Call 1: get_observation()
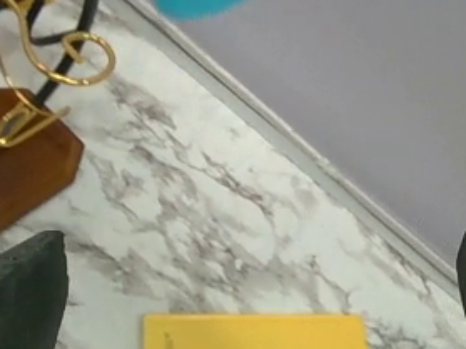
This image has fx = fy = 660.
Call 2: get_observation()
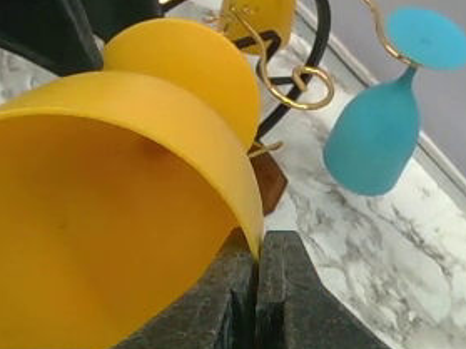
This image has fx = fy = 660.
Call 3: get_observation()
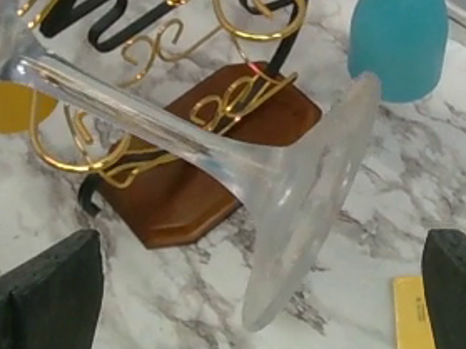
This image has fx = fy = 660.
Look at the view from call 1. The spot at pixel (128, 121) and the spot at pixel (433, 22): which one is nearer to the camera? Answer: the spot at pixel (433, 22)
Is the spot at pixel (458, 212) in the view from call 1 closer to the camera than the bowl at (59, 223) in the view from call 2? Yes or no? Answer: no
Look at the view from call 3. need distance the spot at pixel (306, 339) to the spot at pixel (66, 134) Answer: around 0.328 m
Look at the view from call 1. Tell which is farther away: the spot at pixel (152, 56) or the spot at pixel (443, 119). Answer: the spot at pixel (152, 56)
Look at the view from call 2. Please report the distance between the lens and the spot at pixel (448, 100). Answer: around 0.764 m
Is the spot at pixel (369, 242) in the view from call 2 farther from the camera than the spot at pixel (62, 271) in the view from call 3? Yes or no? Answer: yes
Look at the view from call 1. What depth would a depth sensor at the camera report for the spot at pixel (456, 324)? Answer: around 0.694 m
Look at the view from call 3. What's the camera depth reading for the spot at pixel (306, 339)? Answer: around 0.550 m
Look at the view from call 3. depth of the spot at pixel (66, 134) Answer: around 0.696 m
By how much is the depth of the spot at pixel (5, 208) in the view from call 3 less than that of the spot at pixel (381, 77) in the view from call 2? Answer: 0.189 m
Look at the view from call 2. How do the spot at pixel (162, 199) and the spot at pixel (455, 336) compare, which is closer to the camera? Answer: the spot at pixel (162, 199)
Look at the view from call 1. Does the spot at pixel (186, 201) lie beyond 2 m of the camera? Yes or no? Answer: no
